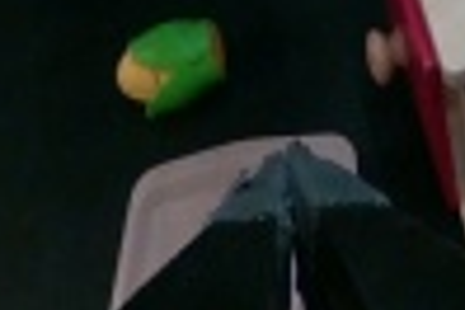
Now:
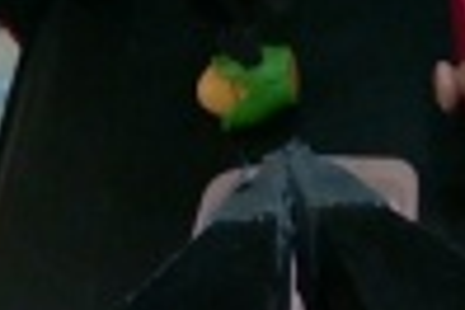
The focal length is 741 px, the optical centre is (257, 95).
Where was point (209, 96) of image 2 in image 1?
[129, 82]
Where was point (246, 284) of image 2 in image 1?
on the gripper
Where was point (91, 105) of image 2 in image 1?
[7, 101]
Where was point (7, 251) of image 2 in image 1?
out of view
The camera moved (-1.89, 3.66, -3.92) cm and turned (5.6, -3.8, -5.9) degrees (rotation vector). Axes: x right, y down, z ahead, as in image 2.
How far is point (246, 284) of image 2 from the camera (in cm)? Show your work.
Same point in image 1: it moves with the camera, so can't triangulate
Estimated depth ≈ 9.5 cm
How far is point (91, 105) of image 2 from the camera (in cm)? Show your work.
Same point in image 1: (7, 101)
Lens distortion: small
Corrected for the turn = (7, 101) rotated by (-5.6, 3.8, 5.9) degrees = (57, 150)
Disparity in y = 150 - 105 = 45 px
Pixels from centre = 150 - 95 = 55 px
Depth = (focal length * move down - pixels from centre * move ahead) / disparity = (741 * 3.66 - 55 * (-3.92)) / 45 = (2712.06 - (-215.6)) / 45 = 2927.66 / 45 = 65.1 cm
